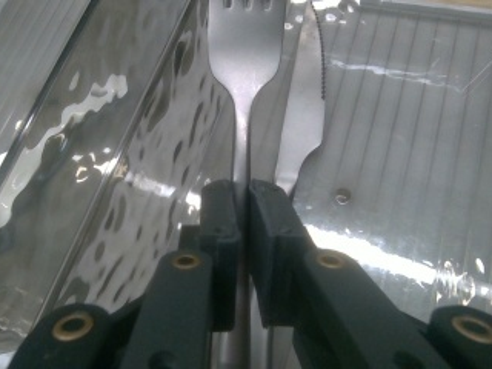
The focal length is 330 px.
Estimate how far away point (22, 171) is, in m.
0.116
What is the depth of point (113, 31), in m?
0.143
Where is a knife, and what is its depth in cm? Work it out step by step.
Position in the image: (306, 116)
Edge pixels: (289, 96), (324, 102)
Size in pixels = sqrt((324 - 289)^2 + (102 - 96)^2) = 36 px
Real size: about 1.9 cm
Distance from the camera = focal length * real size / size in pixels = 330 * 1.9 / 36 = 17.4 cm
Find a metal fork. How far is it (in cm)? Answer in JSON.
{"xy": [246, 53], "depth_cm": 10.8}
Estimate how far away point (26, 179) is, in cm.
11.9
